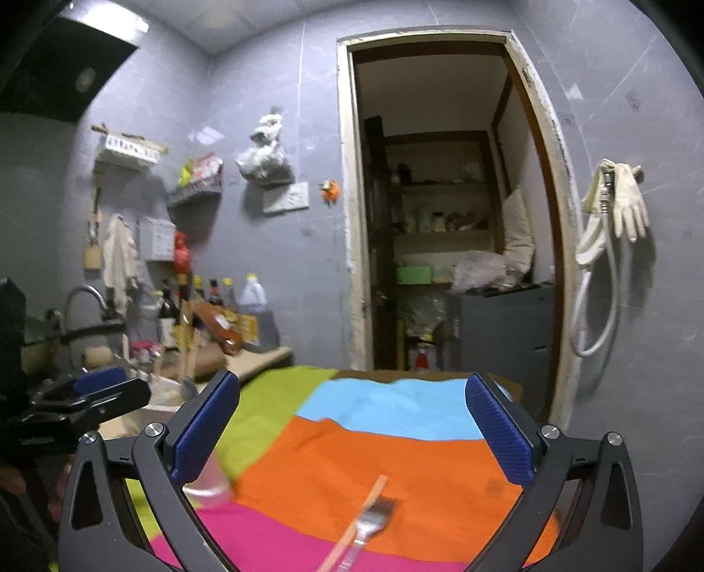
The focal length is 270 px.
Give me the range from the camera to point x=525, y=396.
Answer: 100.9 cm
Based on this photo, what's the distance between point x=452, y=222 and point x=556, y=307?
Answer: 132.8 cm
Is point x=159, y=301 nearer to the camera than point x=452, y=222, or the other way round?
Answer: point x=159, y=301
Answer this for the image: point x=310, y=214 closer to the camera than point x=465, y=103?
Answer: yes
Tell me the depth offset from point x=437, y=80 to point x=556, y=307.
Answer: -62.2 cm
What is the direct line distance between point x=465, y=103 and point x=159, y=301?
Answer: 235.1 cm
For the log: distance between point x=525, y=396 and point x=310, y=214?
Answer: 121.2 cm
